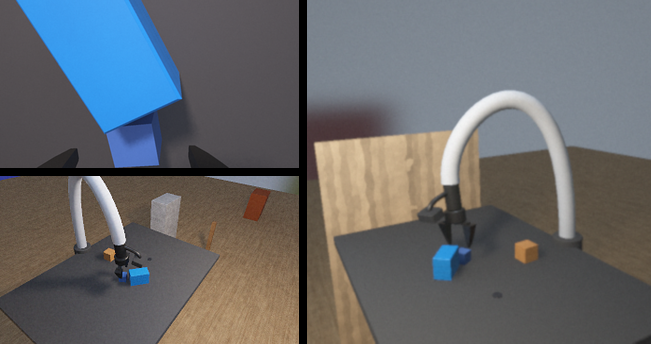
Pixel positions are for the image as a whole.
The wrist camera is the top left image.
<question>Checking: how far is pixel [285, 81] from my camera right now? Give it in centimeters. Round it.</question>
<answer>Estimated at 13 cm.</answer>
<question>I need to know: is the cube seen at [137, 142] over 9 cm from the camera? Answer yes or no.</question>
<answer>yes</answer>
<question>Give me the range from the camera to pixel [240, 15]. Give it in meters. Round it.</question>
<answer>Approximately 0.13 m.</answer>
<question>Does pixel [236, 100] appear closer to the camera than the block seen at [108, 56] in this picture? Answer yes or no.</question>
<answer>no</answer>
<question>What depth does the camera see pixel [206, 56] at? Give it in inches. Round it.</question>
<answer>Close to 5 in.</answer>
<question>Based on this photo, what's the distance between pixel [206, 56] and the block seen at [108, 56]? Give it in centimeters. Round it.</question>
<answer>~8 cm</answer>
